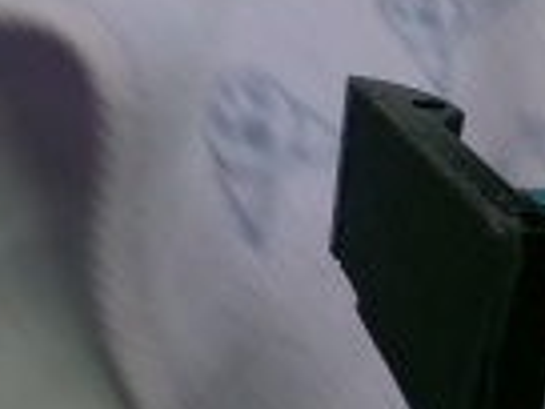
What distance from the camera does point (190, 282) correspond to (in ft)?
0.319

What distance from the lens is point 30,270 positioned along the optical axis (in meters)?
0.088

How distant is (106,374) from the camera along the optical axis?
0.289ft

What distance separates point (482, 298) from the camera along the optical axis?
0.077 metres

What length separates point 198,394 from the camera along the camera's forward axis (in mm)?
92

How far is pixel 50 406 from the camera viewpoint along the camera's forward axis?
0.092 meters
